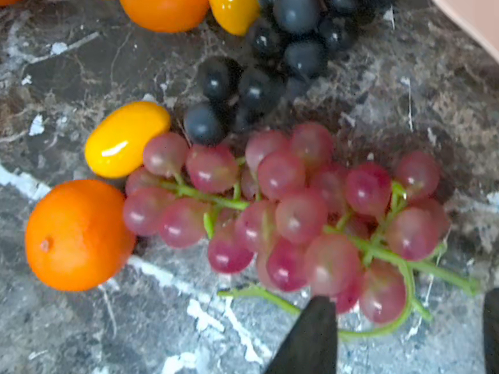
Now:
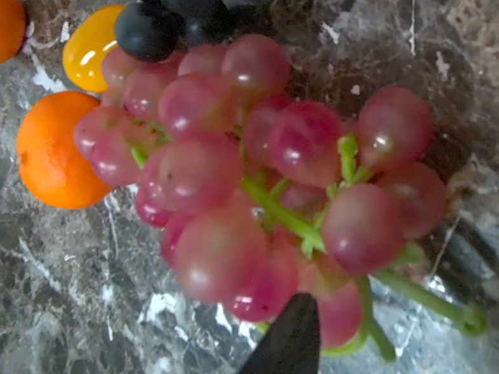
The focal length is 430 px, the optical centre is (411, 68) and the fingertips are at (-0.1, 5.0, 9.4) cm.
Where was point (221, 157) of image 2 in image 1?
[319, 201]
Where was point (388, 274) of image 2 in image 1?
[425, 263]
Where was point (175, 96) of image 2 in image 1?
[270, 165]
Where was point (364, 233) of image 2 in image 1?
[419, 236]
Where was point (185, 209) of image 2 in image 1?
[299, 238]
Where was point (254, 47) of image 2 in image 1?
[313, 130]
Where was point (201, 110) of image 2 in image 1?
[288, 174]
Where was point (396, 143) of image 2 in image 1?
[424, 182]
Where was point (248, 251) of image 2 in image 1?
[350, 258]
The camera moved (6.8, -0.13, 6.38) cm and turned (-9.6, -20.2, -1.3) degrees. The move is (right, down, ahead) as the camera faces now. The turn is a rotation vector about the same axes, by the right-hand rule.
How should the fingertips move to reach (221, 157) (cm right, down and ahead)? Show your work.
Same point in image 1: (319, 201)
Lens distortion: small
With the camera's turn undone = (319, 201) rotated by (9.6, 20.2, 1.3) degrees = (471, 123)
Disparity in x = 471 − 221 = 250 px
Pixels from centre = 471 − 411 = 60 px
Depth = (focal length × move right − pixels from centre × move ahead) / disparity = (430 × 6.8 − 60 × 6.38) / 250 = (2924 − 382.8) / 250 = 2541.2 / 250 = 10.2 cm
Right of the camera = (x − centre x) × depth / focal length = (221 − 411) × 10.2 / 430 = -4.5 cm
Down from the camera = (y − centre y) × depth / focal length = (157 − 68) × 10.2 / 430 = 2.1 cm
From the fingertips = (right, down, depth) − fingertips = (-4.5, 2.1, 10.2) − (-0.1, 5.0, 9.4) = (-4.4, -2.9, 0.8) cm
Would the fingertips close on that exact spot? no
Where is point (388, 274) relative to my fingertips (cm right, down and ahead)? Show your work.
Same point in image 1: (425, 263)
Lens distortion: small
With the camera's turn undone = (425, 263) rotated by (9.6, 20.2, 1.3) degrees = (576, 194)
Disparity in x = 576 − 388 = 188 px
Pixels from centre = 576 − 411 = 165 px
Depth = (focal length × move right − pixels from centre × move ahead) / disparity = (430 × 6.8 − 165 × 6.38) / 188 = (2924 − 1052.7) / 188 = 1871.3 / 188 = 10.0 cm
Right of the camera ≈ -0.6 cm
Down from the camera ≈ 4.5 cm
From the fingertips = (right, down, depth) − fingertips = (-0.6, 4.5, 10.0) − (-0.1, 5.0, 9.4) = (-0.5, -0.5, 0.6) cm
Would the fingertips close on that exact spot? maybe
